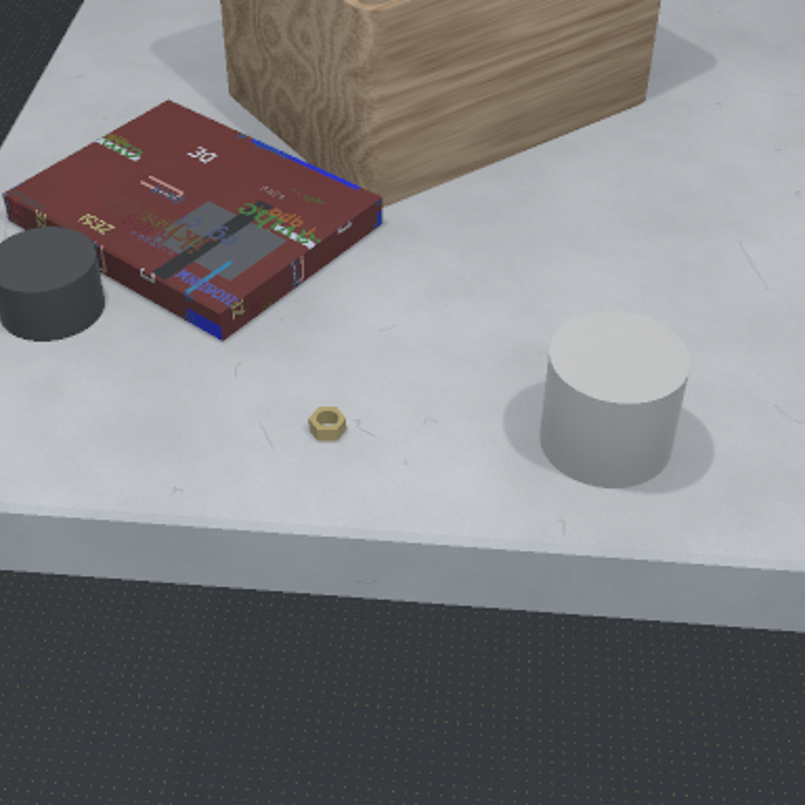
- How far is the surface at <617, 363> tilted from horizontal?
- 0 degrees.
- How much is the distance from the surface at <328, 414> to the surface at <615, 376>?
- 8.6 cm.
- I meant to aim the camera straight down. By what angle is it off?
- 47 degrees.
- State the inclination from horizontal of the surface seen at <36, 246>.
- 0 degrees.
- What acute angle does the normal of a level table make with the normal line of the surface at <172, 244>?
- 0 degrees.
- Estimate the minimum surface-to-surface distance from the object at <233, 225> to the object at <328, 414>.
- 4.7 cm.
